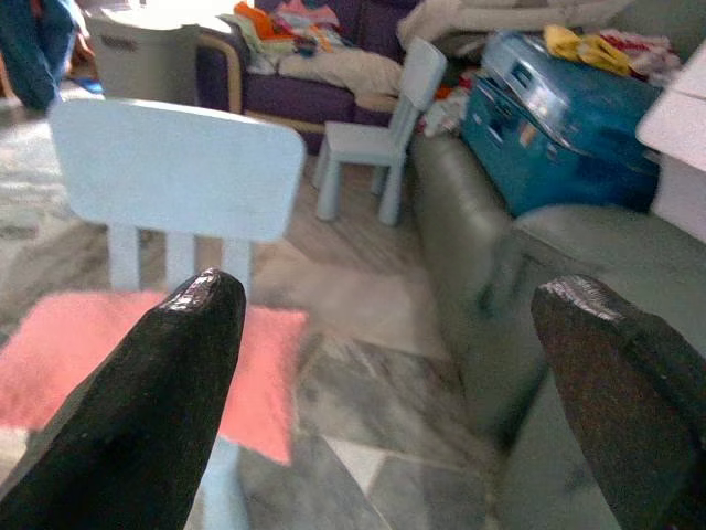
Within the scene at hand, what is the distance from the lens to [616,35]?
134.4 cm

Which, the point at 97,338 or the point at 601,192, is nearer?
the point at 97,338

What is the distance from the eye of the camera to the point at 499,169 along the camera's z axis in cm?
102.4

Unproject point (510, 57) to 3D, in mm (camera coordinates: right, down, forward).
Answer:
(367, -486, 1093)

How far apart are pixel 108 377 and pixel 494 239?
894 mm

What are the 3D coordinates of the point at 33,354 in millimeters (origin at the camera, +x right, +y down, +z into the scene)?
(-436, 127, 607)

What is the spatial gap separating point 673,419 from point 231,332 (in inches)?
2.99

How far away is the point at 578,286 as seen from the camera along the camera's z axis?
0.302ft

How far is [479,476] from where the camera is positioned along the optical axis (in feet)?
3.09

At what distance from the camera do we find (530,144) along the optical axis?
2.967ft

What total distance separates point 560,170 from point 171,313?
871 mm

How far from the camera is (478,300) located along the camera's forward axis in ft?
3.08

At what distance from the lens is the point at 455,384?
3.722 feet

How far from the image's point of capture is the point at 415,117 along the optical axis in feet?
5.06

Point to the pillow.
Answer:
[99,359]

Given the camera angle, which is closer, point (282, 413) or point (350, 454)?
point (282, 413)

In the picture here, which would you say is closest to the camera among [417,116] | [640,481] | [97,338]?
[640,481]

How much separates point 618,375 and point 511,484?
32.42 inches
